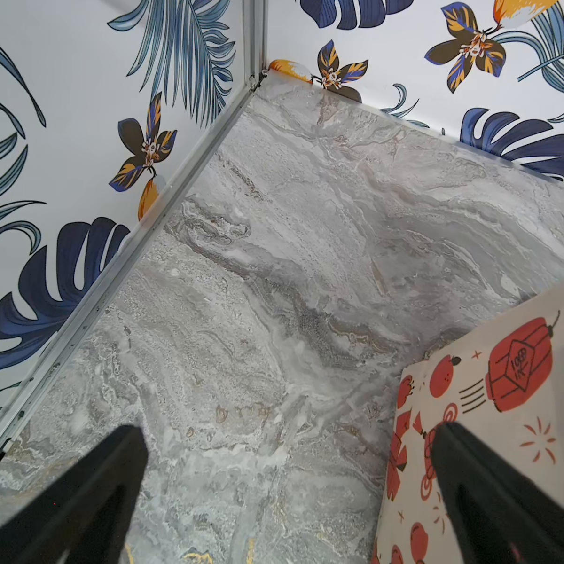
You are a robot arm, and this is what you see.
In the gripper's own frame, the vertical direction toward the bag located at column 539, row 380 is down.
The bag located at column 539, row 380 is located 5.9 in from the end effector's fingertips.
